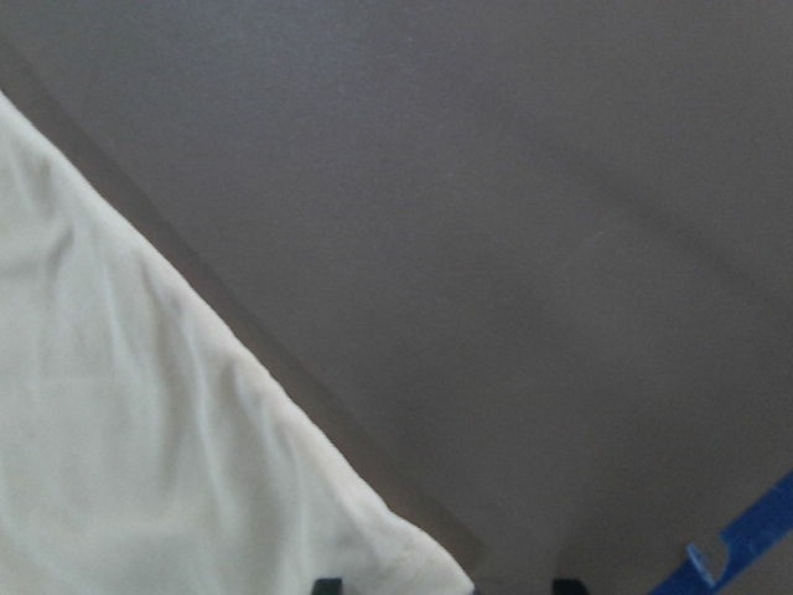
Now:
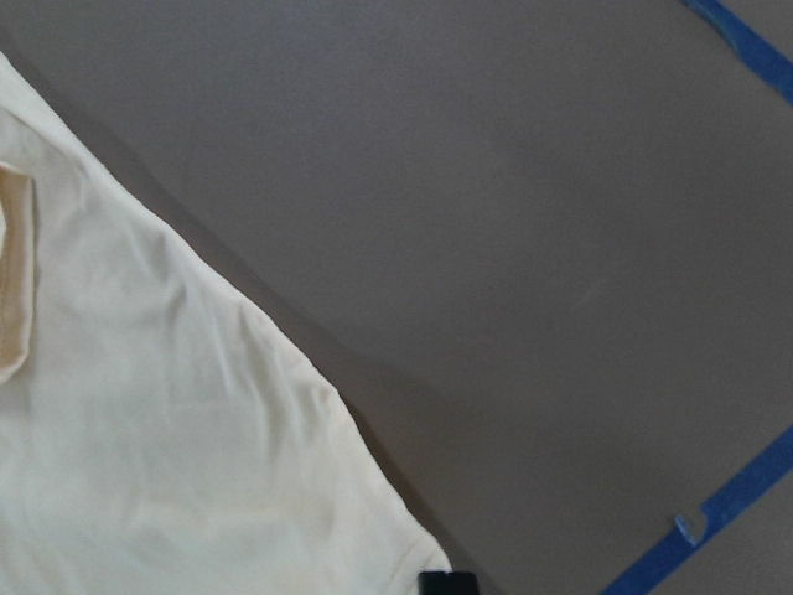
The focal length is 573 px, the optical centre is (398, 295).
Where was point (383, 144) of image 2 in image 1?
[334, 58]
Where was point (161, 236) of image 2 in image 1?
[46, 162]
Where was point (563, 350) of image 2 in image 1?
[549, 322]
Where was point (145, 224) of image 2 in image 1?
[30, 148]
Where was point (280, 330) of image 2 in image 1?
[190, 287]
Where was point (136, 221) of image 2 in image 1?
[19, 143]
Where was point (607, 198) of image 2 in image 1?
[611, 132]
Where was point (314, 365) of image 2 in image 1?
[236, 335]
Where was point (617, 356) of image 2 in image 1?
[618, 332]
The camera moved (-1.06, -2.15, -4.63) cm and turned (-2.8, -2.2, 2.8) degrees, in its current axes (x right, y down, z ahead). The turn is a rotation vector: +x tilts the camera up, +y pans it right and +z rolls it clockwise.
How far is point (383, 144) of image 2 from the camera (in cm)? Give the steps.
Same point in image 1: (334, 58)
Lens distortion: small
Corrected for the turn = (334, 58) rotated by (2.8, 2.2, -2.8) degrees = (343, 29)
Parallax in y = 29 - 144 = -115 px
Pixels from centre = 29 - 295 = -266 px
Depth = (focal length * move down - pixels from centre * move ahead) / parallax = (573 * (-2.15) - (-266) * (-4.63)) / (-115) = (-1231.95 - 1231.58) / (-115) = -2463.53 / (-115) = 21.4 cm
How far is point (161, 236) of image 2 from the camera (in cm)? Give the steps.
Same point in image 1: (46, 162)
Lens distortion: small
Corrected for the turn = (46, 162) rotated by (2.8, 2.2, -2.8) degrees = (65, 152)
Parallax in x = 65 - 161 = -96 px
Pixels from centre = 65 - 398 = -333 px
Depth = (focal length * move right - pixels from centre * move ahead) / parallax = (573 * (-1.06) - (-333) * (-4.63)) / (-96) = (-607.38 - 1541.79) / (-96) = -2149.17 / (-96) = 22.4 cm
